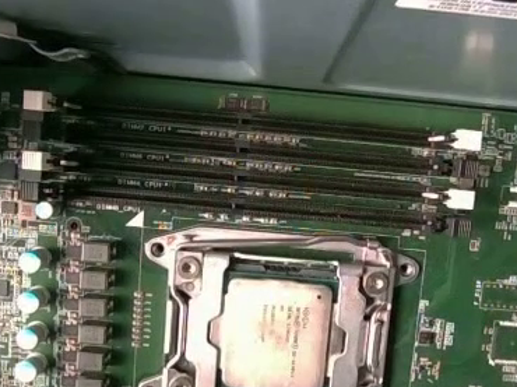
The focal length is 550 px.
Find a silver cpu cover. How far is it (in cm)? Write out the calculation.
Position in the image: (259, 322)
Edges: (167, 321), (386, 336)
Apparent span = √((386 − 167)² + (336 − 321)²) = 220 px
Real span ≈ 8.2 cm
Distance = focal length × real span / apparent span = 550 × 8.2 / 220 = 20.5 cm
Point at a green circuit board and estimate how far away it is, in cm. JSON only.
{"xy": [505, 310], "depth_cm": 21.4}
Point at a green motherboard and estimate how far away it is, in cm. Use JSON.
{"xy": [510, 220], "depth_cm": 21.0}
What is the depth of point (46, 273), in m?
0.207
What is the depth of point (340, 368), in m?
0.207
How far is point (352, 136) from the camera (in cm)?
20.3
